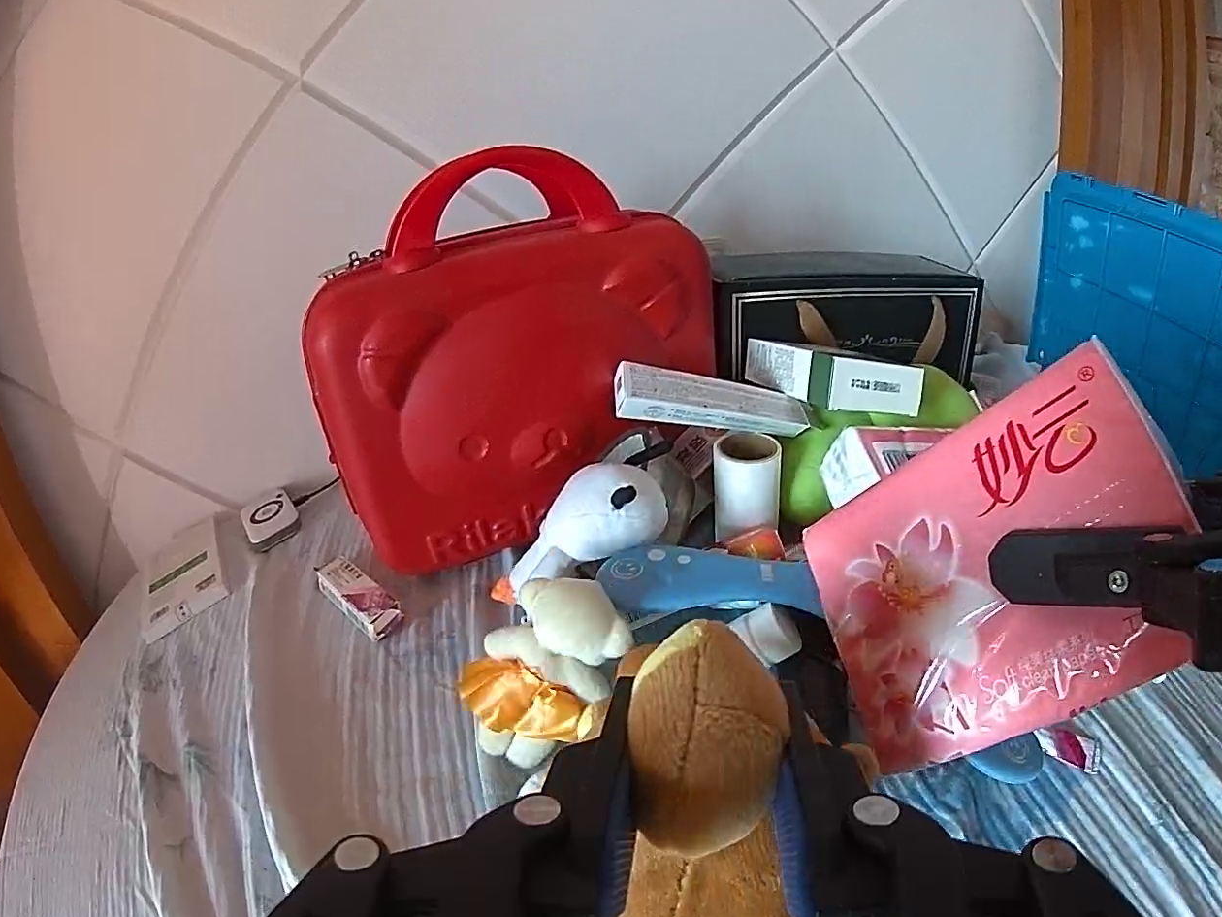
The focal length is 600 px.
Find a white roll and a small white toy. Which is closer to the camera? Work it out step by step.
White roll: at (747, 481), depth ≈ 38.0 cm
Small white toy: at (567, 637), depth ≈ 30.4 cm
Depths: 30.4 < 38.0
Answer: small white toy
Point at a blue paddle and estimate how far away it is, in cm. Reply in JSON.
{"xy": [693, 569], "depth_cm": 32.1}
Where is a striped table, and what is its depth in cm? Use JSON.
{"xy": [218, 763], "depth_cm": 28.3}
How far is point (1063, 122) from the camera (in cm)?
62.7
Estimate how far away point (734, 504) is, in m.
0.39
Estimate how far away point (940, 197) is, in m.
0.70
